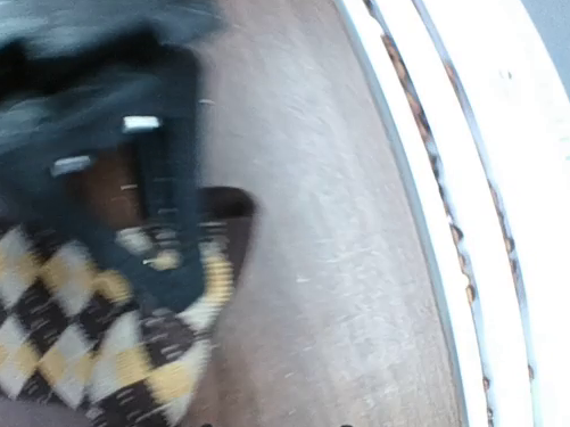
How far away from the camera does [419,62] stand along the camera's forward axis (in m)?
0.18

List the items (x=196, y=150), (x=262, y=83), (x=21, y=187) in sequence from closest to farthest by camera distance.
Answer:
(x=21, y=187) → (x=196, y=150) → (x=262, y=83)

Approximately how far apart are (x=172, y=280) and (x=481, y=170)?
0.15 m

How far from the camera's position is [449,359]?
0.15 metres

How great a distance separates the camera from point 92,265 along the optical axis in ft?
0.46

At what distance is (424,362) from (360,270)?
5.2 centimetres

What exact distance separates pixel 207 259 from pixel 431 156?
0.366ft

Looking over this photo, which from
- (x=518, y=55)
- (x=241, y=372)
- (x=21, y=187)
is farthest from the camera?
(x=518, y=55)

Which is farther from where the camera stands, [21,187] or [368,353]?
[368,353]

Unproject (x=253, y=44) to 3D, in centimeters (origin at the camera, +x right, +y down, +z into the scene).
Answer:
(-1.4, -7.9, 16.9)

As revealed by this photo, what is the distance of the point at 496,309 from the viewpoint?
0.528 feet

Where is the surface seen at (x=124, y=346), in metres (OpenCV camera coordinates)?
(-0.056, 0.046, 0.120)

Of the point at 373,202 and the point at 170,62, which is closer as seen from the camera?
the point at 170,62

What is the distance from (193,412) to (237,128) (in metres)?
0.12

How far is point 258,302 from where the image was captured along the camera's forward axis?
0.491 feet

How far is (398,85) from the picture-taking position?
0.570 ft

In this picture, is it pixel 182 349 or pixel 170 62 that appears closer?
pixel 170 62

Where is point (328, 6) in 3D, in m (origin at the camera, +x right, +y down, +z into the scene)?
(0.023, -0.107, 0.178)

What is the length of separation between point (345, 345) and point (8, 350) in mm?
148

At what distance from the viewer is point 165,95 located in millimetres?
94

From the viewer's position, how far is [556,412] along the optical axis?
0.511ft

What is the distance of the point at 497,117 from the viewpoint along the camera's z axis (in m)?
0.18

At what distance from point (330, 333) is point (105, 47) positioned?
0.426ft
